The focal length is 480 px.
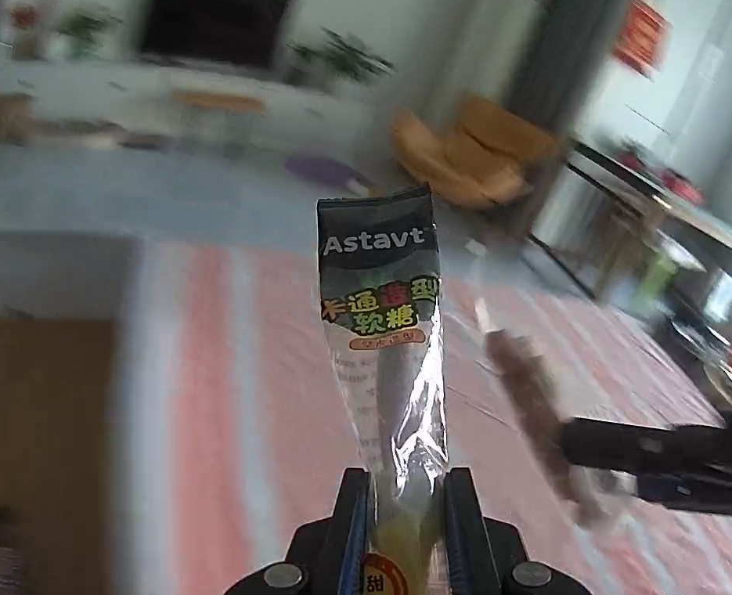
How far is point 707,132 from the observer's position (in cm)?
258.5

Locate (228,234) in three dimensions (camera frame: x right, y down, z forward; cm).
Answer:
(-53.2, -25.2, 181.7)

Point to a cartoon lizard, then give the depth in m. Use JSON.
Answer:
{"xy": [398, 416], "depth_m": 0.138}

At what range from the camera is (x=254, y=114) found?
258.6 centimetres

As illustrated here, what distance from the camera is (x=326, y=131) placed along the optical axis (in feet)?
9.03

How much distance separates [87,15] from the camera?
211.1cm

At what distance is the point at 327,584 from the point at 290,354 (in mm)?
431

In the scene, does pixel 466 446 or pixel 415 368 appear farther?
pixel 466 446

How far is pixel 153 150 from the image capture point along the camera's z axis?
233.6 centimetres

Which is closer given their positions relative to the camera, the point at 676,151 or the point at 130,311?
the point at 130,311

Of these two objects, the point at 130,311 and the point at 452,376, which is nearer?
the point at 130,311

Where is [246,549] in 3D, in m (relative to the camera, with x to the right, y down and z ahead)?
(-0.089, 0.177, 0.303)

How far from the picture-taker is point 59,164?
1.95 metres

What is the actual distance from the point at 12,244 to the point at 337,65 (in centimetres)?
270.0

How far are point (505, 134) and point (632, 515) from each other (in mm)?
2383

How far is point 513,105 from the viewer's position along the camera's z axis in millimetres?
2656

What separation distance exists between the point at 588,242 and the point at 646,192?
449 mm

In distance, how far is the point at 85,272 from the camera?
0.40 meters
